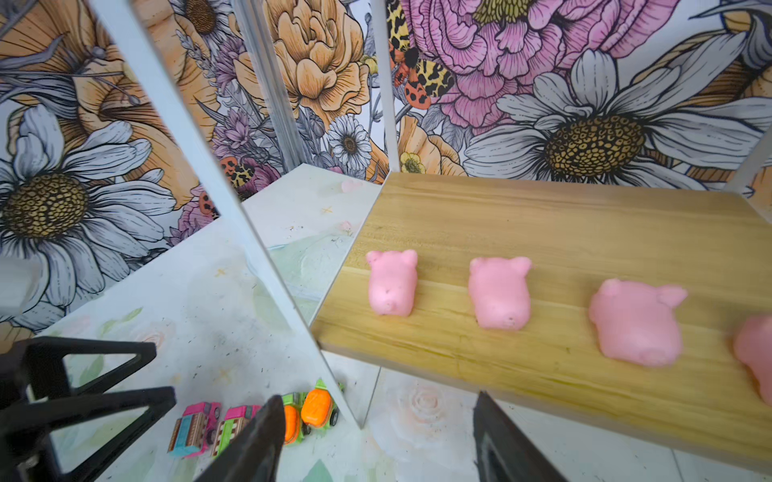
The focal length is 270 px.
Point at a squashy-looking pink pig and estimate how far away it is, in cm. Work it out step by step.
Pixel: (392, 265)
Edge pixels: (391, 251), (391, 314)
Apparent size = 314 - 251 = 63 px
Actual size ≈ 3.7 cm
Distance from the camera = focal length · actual size / apparent size = 270 · 3.7 / 63 = 15.9 cm
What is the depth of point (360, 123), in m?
0.57
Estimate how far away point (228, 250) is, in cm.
50.1
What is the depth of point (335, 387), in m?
0.21
